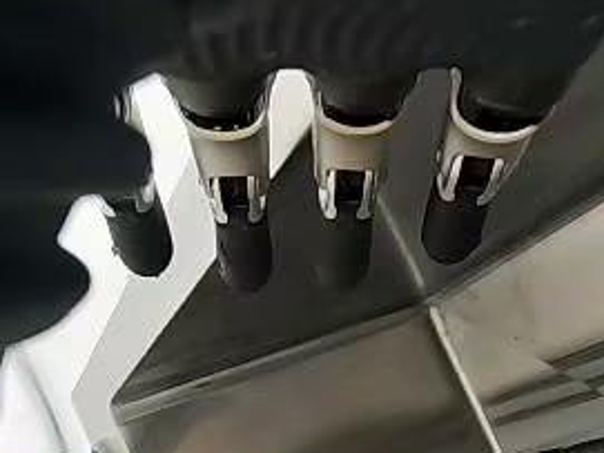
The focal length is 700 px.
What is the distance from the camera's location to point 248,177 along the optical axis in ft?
0.502

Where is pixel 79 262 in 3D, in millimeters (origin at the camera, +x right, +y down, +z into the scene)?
(-22, 4, 69)

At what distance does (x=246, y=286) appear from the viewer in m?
0.190

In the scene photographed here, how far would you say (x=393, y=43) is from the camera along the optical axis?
0.090m

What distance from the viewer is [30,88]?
0.178ft

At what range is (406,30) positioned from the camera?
3.47 inches

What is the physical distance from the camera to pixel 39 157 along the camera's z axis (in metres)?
0.057

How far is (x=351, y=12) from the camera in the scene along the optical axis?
0.083m

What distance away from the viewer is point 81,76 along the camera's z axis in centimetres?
5.9

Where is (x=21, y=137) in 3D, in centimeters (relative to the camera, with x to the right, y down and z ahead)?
(-2.1, -0.6, 5.4)

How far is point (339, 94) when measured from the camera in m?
0.132
